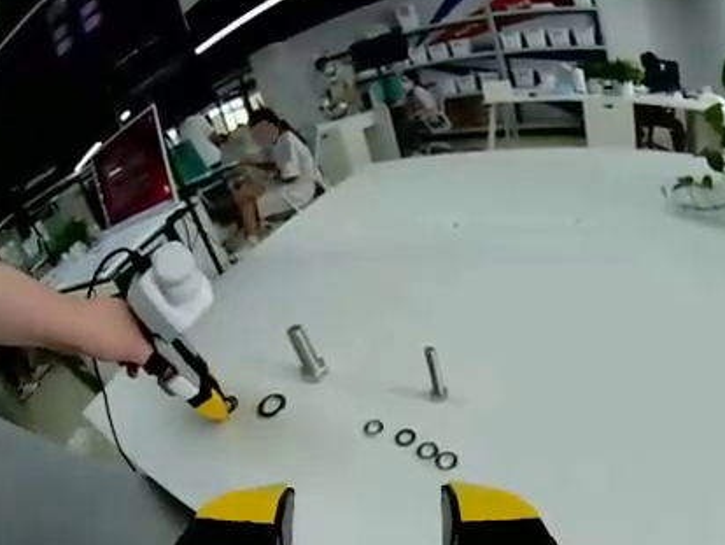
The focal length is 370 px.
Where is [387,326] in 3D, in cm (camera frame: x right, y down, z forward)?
(3.2, 6.7, 45.5)

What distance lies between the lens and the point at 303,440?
33.1 centimetres

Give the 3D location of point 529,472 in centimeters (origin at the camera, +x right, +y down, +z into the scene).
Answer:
(13.3, 15.0, 23.6)

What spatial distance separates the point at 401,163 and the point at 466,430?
1.05m

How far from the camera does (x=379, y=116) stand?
12.642 feet

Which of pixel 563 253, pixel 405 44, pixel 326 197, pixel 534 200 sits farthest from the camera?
pixel 405 44

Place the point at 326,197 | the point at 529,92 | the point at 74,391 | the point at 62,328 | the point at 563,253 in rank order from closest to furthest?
the point at 62,328 < the point at 563,253 < the point at 326,197 < the point at 74,391 < the point at 529,92

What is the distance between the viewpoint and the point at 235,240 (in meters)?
3.08

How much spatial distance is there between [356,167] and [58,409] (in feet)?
11.11

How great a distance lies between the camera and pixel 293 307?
0.56m

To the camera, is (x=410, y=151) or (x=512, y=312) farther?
(x=410, y=151)

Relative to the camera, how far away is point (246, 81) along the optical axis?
5136mm

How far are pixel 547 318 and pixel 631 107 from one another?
2774 millimetres

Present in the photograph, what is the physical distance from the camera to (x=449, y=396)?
0.33 meters

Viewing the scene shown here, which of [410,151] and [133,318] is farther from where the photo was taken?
[410,151]

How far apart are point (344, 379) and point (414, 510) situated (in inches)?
7.01

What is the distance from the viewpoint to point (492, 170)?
910mm

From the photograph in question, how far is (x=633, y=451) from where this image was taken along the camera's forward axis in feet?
0.70

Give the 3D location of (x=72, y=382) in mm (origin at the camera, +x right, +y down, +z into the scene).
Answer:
(-2268, 772, 2138)

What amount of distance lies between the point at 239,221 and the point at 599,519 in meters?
3.13

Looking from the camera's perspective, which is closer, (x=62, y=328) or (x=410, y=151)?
(x=62, y=328)

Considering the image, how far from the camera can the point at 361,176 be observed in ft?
3.97

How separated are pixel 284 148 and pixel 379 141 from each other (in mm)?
1920
